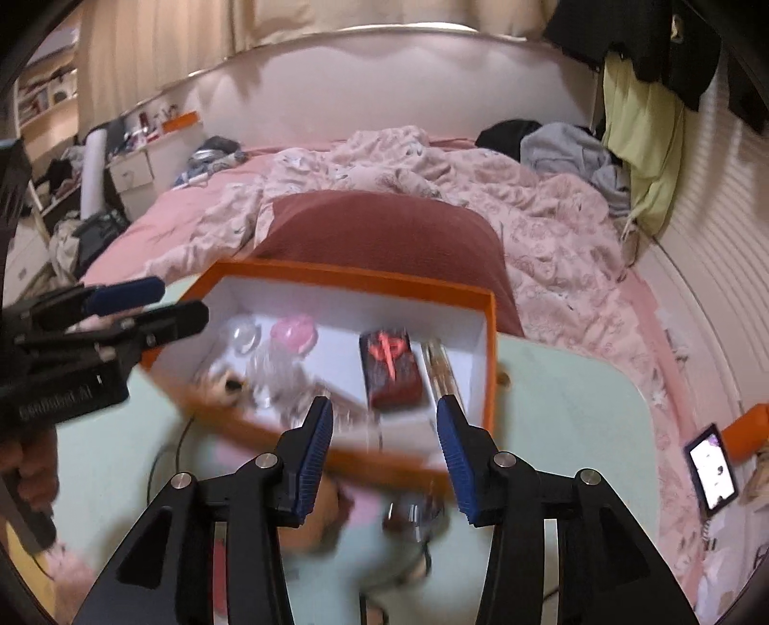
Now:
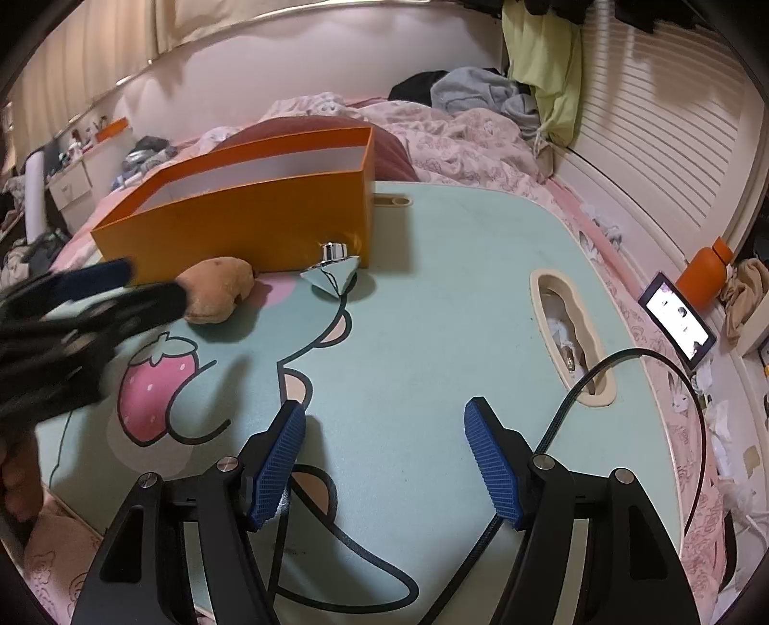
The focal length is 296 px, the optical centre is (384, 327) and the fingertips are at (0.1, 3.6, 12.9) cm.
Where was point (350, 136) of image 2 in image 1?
[466, 297]
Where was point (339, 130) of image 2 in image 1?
[453, 288]
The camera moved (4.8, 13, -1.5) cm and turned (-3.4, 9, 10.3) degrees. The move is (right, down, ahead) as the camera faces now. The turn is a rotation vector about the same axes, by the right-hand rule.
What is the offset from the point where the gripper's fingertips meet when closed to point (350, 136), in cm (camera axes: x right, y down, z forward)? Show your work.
Same point in image 1: (466, 297)
Lens distortion: too large to triangulate
Depth by eye ≈ 22.5 cm
Right of the camera ≈ -3.0 cm
Down from the camera ≈ -17.1 cm
Offset = (right, down, depth) - fingertips = (-3.0, -17.1, 22.5) - (0.1, 3.6, 12.9) = (-3.1, -20.7, 9.6) cm
Between the fingers? no
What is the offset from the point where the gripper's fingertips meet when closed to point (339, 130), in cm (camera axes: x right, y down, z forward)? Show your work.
Same point in image 1: (453, 288)
Lens distortion: too large to triangulate
Depth by eye ≈ 22.0 cm
Right of the camera ≈ -4.0 cm
Down from the camera ≈ -17.5 cm
Offset = (right, down, depth) - fingertips = (-4.0, -17.5, 22.0) - (0.1, 3.6, 12.9) = (-4.1, -21.1, 9.1) cm
Between the fingers? no
